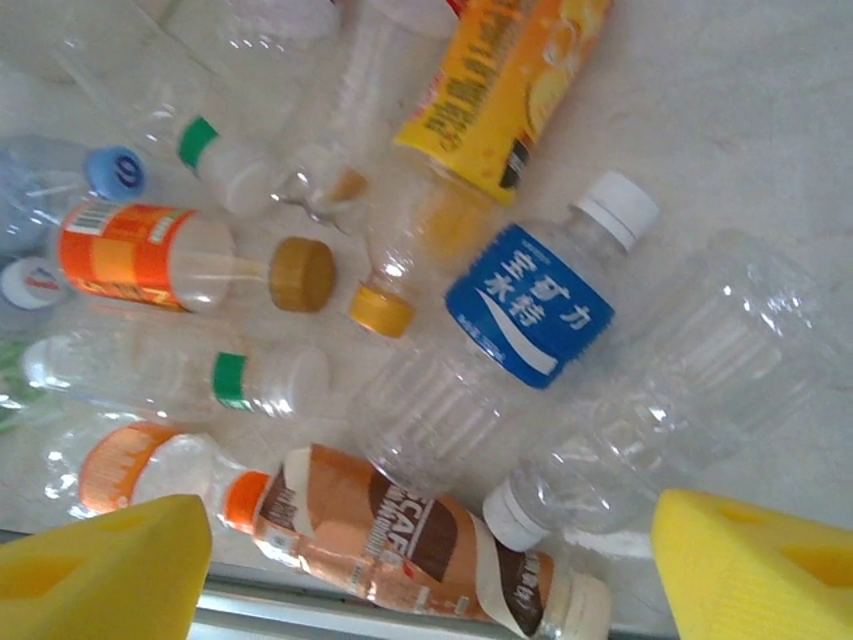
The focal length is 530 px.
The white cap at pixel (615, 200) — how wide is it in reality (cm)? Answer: 2.8 cm
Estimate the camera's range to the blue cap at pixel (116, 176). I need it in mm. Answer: 311 mm
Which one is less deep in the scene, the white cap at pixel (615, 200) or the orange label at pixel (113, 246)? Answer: The white cap
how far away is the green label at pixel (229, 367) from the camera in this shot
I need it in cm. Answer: 26.8 cm
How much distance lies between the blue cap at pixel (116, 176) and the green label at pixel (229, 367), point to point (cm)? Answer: 14.6 cm
